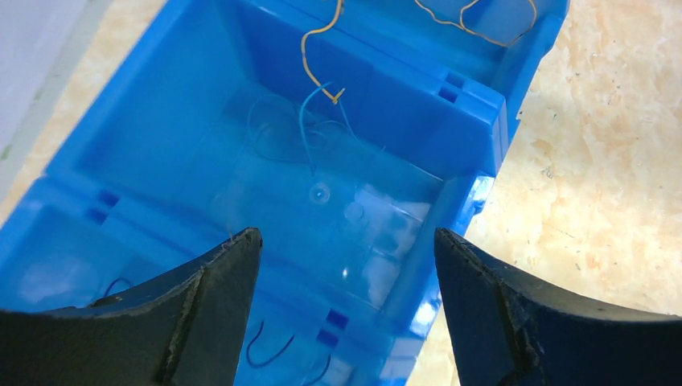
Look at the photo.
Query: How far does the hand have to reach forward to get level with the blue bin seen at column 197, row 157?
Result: 13.2 cm in the pointing direction.
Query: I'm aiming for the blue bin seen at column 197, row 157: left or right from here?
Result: The answer is left.
